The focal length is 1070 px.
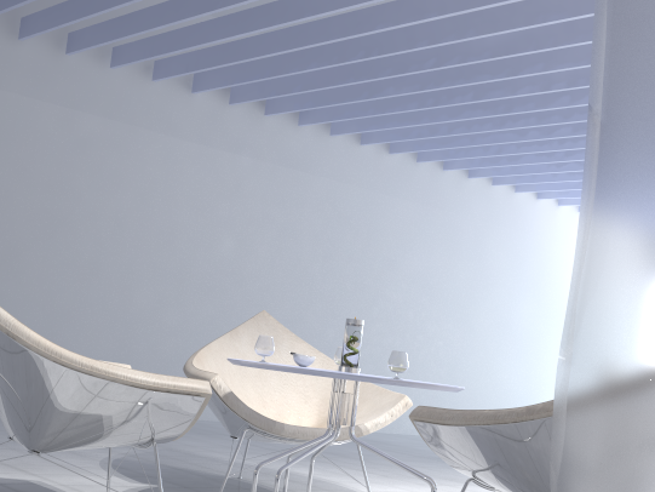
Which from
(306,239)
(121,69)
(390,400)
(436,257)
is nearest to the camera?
(390,400)

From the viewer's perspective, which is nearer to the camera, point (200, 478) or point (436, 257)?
point (200, 478)

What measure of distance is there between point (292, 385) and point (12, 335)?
1.96 m

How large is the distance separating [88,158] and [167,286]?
112 centimetres

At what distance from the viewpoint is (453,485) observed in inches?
221

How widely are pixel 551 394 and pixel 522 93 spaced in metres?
4.82

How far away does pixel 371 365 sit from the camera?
940cm

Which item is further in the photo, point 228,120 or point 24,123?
point 228,120

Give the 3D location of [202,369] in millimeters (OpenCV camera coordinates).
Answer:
(-511, 504, 4383)

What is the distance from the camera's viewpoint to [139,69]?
7906mm

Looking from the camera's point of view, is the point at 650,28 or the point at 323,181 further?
the point at 323,181

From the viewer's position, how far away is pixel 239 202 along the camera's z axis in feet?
27.8

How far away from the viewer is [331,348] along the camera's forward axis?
9.10 meters

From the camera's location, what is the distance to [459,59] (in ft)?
21.7

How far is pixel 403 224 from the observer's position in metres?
9.66

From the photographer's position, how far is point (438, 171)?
32.7 ft

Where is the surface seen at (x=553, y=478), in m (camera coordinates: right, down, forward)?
(0.30, 0.30, 1.40)

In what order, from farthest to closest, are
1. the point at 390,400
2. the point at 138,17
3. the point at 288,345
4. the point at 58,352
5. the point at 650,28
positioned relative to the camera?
1. the point at 138,17
2. the point at 288,345
3. the point at 390,400
4. the point at 58,352
5. the point at 650,28

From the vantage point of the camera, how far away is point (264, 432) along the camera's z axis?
4.07 metres

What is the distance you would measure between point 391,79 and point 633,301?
247 inches

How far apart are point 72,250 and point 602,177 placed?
21.1ft

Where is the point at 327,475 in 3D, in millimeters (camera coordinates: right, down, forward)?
(0, 1149, 5322)

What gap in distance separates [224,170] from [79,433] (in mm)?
5553
